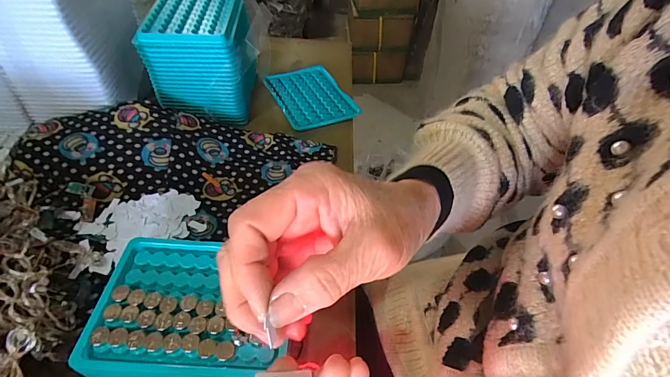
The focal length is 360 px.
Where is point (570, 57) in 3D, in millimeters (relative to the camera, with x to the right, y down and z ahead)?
(160, -89, 244)

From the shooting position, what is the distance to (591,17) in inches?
9.50

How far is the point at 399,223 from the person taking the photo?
0.589ft

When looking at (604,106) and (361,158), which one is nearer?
(604,106)

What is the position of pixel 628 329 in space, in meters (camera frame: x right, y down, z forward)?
(0.086, 0.041, 0.105)

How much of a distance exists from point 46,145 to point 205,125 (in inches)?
5.60

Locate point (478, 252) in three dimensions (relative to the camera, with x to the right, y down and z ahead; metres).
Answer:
(0.146, 0.065, 0.364)

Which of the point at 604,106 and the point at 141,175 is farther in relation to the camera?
the point at 141,175

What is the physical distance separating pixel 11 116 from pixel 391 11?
5.622ft

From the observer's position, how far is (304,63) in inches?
22.43

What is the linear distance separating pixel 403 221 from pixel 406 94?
177.7 centimetres

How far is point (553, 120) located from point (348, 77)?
39.8 cm

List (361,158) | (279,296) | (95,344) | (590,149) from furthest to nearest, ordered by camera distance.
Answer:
1. (361,158)
2. (95,344)
3. (590,149)
4. (279,296)

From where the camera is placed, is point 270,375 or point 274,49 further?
point 274,49

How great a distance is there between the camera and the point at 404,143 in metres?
1.60

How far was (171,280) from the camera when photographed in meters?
0.26

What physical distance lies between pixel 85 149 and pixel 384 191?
11.78 inches

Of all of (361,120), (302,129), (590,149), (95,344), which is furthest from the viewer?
(361,120)

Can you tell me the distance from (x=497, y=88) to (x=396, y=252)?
0.23 meters

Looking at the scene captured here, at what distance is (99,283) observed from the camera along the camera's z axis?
283mm

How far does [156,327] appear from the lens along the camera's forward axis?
0.23m

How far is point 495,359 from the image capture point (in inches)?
7.79

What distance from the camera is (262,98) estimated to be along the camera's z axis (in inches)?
19.26
